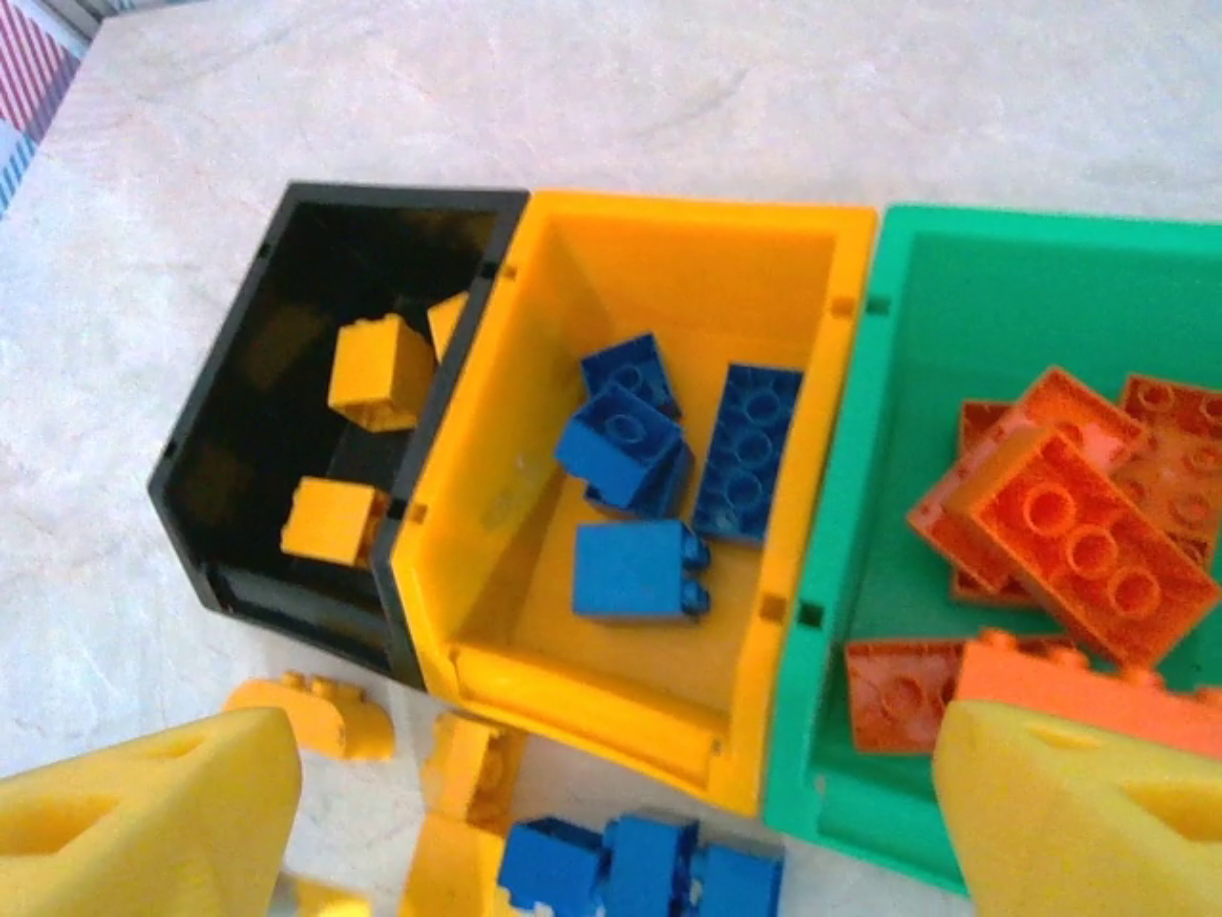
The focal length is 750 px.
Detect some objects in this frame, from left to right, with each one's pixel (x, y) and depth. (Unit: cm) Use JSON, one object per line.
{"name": "black plastic bin", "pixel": [254, 421], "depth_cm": 31.1}
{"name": "yellow toy brick", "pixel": [327, 717], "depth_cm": 27.8}
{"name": "yellow toy brick", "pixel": [337, 522], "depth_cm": 30.3}
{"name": "yellow toy brick", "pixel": [382, 369], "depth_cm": 32.3}
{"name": "yellow toy brick", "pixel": [443, 318], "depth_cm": 32.0}
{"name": "yellow toy brick", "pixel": [470, 774], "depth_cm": 25.3}
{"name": "yellow plastic bin", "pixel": [480, 560], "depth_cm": 26.1}
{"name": "blue toy brick", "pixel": [560, 864], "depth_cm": 23.4}
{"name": "blue toy brick", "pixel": [617, 442], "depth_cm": 26.2}
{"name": "blue toy brick", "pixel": [625, 572], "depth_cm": 25.4}
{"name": "blue toy brick", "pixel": [634, 363], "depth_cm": 29.6}
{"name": "blue toy brick", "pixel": [650, 854], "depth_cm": 22.6}
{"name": "blue toy brick", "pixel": [661, 497], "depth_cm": 26.8}
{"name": "blue toy brick", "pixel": [736, 491], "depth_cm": 26.5}
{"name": "green plastic bin", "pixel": [961, 304], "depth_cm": 23.0}
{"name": "red toy brick", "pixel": [1072, 537], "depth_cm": 19.2}
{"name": "red toy brick", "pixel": [1102, 432], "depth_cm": 21.7}

